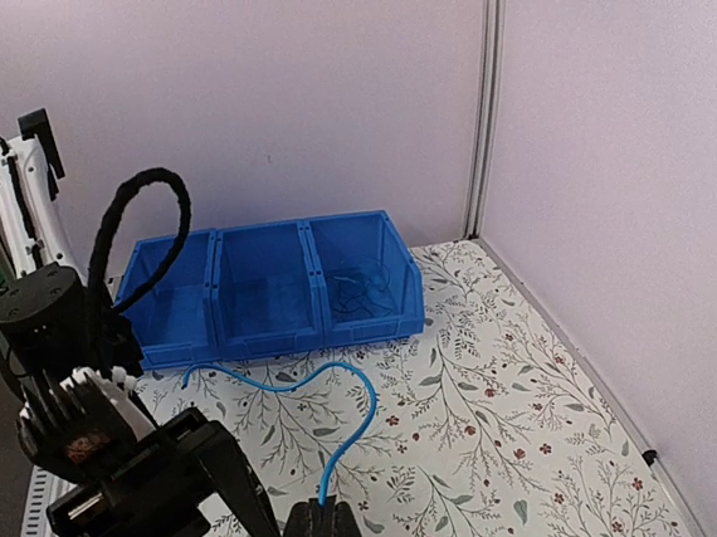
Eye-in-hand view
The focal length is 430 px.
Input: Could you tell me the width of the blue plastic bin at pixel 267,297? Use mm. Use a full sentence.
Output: Measured across, the blue plastic bin at pixel 267,297 comes to 156 mm.
